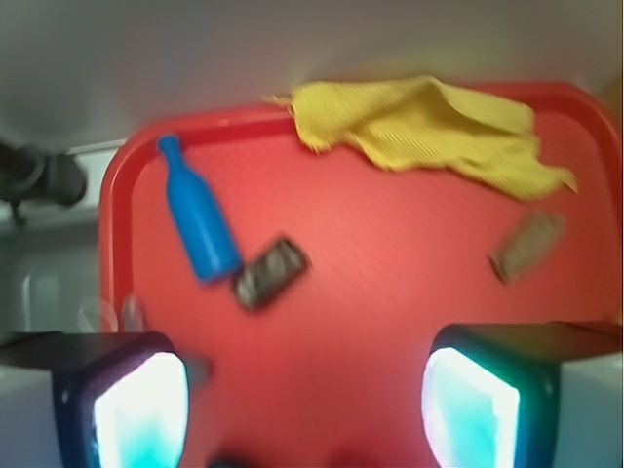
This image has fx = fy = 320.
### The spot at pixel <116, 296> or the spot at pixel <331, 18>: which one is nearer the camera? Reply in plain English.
Going with the spot at pixel <331, 18>.

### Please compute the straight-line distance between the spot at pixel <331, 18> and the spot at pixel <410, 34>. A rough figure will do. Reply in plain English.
About 2 inches apart.

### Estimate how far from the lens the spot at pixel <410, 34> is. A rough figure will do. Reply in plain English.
7 inches from the camera.

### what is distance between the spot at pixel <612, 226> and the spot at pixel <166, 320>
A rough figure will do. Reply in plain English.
14 inches or so.

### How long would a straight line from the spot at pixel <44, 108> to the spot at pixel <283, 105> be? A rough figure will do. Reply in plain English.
Just about 7 inches.

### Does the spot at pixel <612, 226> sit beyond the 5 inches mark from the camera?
Yep.

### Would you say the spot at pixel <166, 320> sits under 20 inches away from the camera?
Yep.

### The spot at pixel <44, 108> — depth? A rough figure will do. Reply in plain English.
I'd estimate 8 inches.

